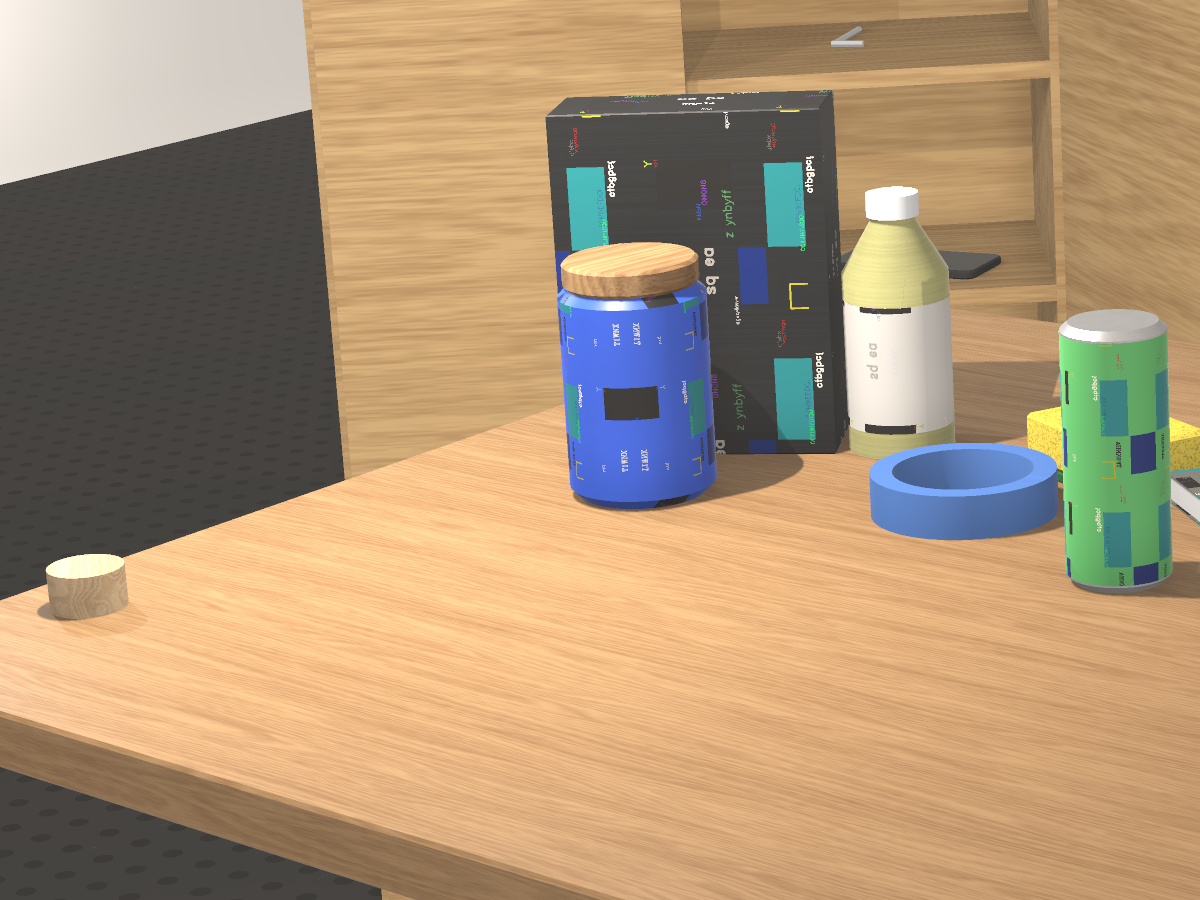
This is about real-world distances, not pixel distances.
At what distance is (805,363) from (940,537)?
193 millimetres

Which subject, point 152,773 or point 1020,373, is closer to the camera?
point 152,773

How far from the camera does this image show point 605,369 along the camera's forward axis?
1897mm

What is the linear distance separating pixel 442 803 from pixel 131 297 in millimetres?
4725

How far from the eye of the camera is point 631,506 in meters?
1.92

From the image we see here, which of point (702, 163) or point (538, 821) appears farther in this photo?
point (702, 163)

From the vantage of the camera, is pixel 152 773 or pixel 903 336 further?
pixel 903 336

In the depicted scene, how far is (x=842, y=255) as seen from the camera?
3.29m

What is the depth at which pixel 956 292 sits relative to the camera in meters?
3.17

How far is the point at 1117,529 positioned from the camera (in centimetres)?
171.8

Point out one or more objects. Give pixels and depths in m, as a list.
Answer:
- cylinder (87,586): 1.795 m
- box (742,234): 1.974 m

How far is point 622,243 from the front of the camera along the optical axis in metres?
1.95

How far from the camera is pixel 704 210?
6.479 ft

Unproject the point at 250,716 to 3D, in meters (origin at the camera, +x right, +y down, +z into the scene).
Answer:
(-0.164, 0.125, 1.642)

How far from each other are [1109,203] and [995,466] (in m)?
1.18

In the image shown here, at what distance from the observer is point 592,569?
71.79 inches

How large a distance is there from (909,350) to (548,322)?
1.24 m

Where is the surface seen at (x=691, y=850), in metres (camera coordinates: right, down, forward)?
(0.038, 0.167, 1.450)
